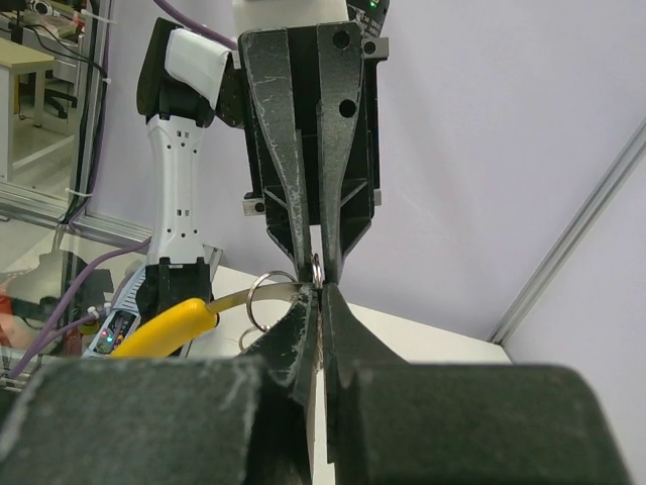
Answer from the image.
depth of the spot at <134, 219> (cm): 81
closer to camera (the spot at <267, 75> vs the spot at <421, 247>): spot at <267, 75>
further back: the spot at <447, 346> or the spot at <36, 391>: spot at <447, 346>
